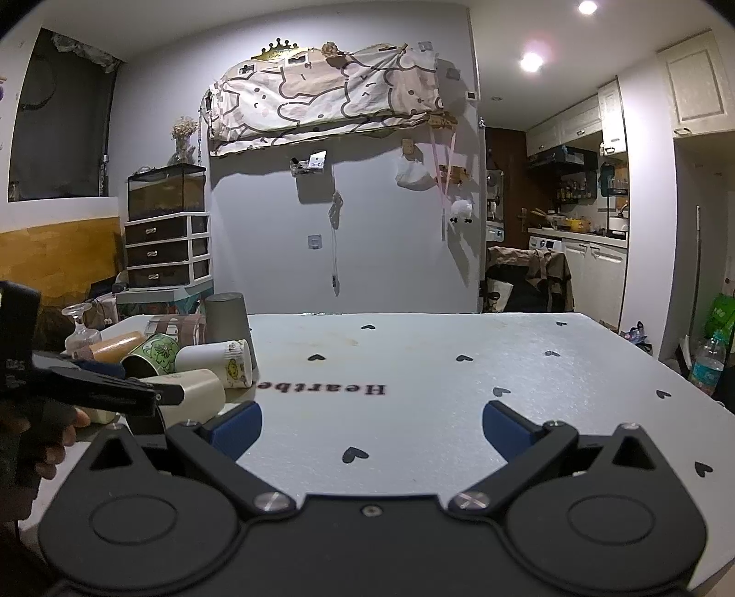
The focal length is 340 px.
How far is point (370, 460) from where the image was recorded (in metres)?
0.308

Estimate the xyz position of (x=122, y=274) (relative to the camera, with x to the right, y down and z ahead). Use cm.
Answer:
(-117.8, -20.7, 127.1)

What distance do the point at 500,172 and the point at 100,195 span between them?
11.481ft

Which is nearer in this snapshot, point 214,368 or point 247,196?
point 214,368

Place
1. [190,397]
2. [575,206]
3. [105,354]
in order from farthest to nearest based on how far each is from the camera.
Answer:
[575,206] → [105,354] → [190,397]

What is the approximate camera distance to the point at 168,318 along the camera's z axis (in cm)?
51.9

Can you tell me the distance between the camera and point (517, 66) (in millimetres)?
1633

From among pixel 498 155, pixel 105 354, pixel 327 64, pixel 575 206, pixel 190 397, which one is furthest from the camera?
pixel 498 155

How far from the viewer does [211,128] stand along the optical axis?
1183 millimetres

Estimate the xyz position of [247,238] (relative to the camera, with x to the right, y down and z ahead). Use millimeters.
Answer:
(-546, -344, 1364)

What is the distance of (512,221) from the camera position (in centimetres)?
335.0

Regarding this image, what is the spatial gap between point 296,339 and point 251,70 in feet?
4.261

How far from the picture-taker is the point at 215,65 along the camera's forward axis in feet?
3.705

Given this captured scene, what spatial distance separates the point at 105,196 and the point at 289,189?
103.6cm

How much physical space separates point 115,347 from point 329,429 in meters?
0.355

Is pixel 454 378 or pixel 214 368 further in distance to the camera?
pixel 454 378

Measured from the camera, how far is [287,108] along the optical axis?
1174 mm

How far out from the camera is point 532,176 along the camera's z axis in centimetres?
320.0

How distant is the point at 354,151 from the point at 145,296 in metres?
1.020

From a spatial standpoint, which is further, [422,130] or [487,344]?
[422,130]

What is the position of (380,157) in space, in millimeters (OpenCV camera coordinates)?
(20, -640, 1258)

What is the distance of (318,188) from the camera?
4.273 feet

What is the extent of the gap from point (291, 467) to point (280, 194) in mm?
1247
